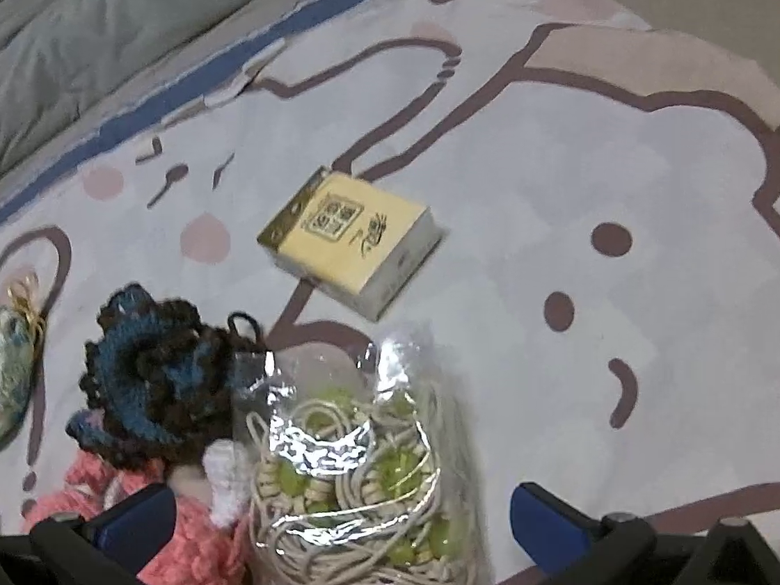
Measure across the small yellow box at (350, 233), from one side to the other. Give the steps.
Actual span ≈ 5.2 cm
Opposite edges: (319, 286), (378, 188)
Span in pixels = √((378 − 319)² + (286 − 188)²) = 114 px
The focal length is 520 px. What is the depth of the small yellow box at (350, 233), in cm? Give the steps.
Depth = focal length × actual span / span in pixels = 520 × 5.2 / 114 = 23.7 cm
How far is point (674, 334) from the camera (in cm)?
17.5
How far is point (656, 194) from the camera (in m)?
0.202
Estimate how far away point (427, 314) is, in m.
0.217
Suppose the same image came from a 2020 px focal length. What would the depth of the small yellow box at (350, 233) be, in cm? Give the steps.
Depth = focal length × actual span / span in pixels = 2020 × 5.2 / 114 = 92.1 cm
